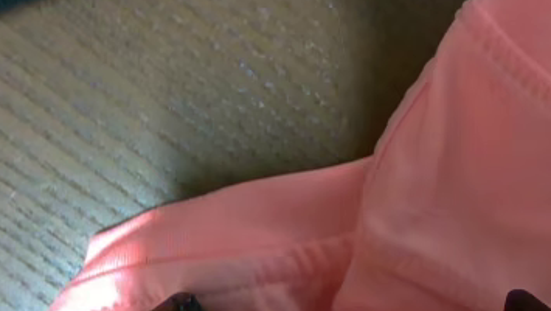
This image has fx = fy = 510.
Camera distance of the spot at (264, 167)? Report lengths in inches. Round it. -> 4 inches.
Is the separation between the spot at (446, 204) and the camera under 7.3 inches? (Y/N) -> Y.
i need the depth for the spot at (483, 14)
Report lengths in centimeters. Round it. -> 9 centimeters.
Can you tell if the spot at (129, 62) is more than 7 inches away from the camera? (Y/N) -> N.
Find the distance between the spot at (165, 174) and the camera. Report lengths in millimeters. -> 111 millimeters.
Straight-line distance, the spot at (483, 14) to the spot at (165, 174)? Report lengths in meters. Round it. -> 0.07 meters.
